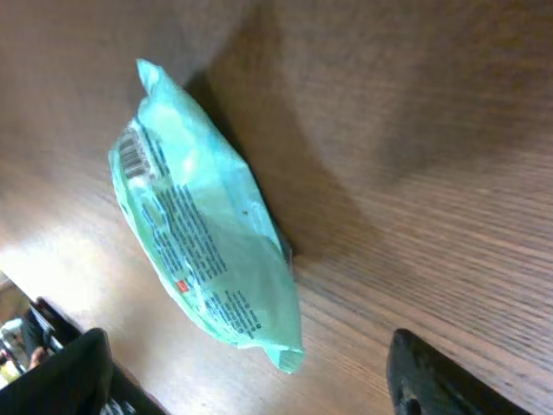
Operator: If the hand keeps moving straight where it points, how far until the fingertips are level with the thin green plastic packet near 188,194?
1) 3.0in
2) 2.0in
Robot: 2
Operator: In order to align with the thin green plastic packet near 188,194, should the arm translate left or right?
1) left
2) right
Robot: 1
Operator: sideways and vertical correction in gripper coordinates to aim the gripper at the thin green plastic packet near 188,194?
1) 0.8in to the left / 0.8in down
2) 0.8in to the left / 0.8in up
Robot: 2
